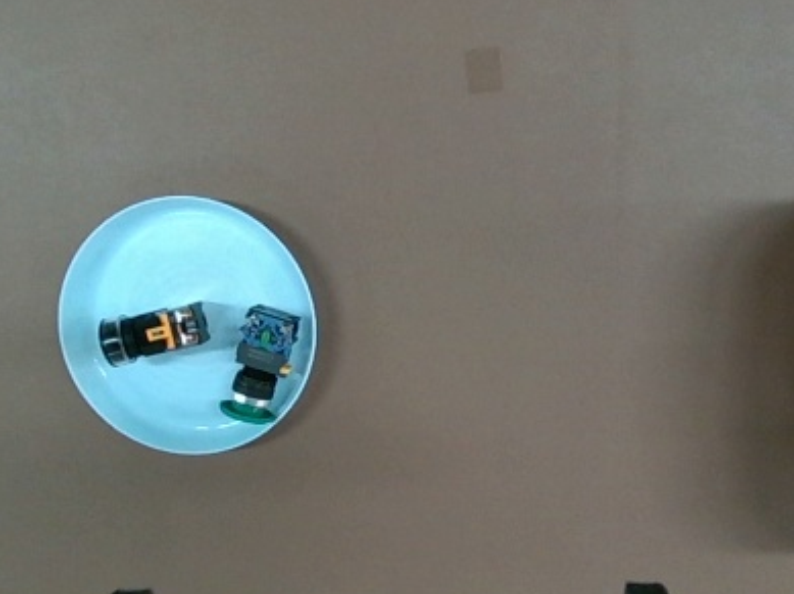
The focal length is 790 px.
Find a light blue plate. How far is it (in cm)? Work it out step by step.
Location: (174, 252)
Edge pixels: (99, 413), (275, 237)
Apparent span = √((275 − 99)² + (413 − 237)²) = 249 px
True span ≈ 18.4 cm
Distance = focal length × true span / apparent span = 790 × 18.4 / 249 = 58.4 cm
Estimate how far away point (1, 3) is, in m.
0.553
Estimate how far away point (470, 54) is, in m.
0.542
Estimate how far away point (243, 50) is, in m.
0.549
